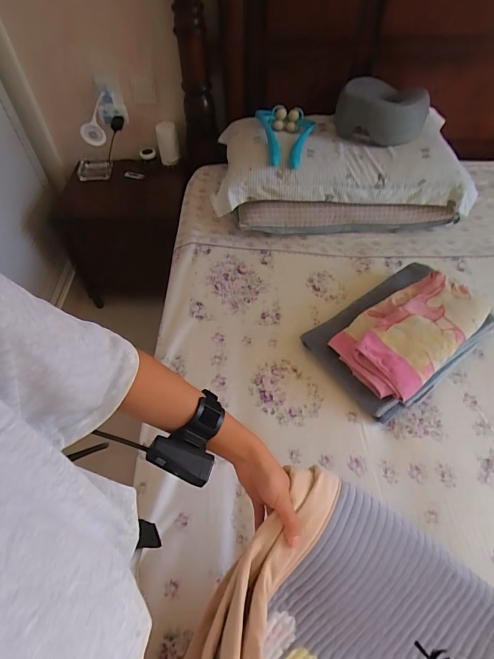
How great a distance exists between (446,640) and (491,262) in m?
0.948

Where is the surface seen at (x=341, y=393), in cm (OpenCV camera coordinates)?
(21.2, 14.4, 86.6)

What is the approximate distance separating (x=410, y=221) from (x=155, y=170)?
975mm

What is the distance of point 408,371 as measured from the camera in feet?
2.613

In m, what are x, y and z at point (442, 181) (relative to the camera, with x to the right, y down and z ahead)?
(0.520, -0.393, 1.024)

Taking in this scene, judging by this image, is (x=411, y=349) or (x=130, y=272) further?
(x=130, y=272)

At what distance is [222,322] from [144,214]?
685 millimetres

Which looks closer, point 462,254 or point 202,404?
point 202,404

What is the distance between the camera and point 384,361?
2.647 feet

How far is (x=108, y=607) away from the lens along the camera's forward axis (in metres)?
0.290

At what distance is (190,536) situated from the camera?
27.98 inches

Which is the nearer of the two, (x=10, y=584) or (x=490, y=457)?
(x=10, y=584)

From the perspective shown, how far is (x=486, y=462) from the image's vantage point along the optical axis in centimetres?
78.2

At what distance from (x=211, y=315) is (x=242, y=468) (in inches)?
24.60

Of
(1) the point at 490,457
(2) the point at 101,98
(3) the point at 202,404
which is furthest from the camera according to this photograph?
(2) the point at 101,98

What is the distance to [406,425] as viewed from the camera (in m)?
0.830

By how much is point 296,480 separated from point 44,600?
0.307 m

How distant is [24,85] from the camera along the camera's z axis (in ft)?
4.684

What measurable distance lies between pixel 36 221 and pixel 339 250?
4.154 ft

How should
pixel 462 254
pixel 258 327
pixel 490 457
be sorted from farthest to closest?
1. pixel 462 254
2. pixel 258 327
3. pixel 490 457

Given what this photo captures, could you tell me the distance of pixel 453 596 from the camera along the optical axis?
0.503 metres

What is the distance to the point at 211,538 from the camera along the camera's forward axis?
0.710 m

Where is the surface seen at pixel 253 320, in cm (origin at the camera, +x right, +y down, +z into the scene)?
(1.8, -2.5, 103.0)
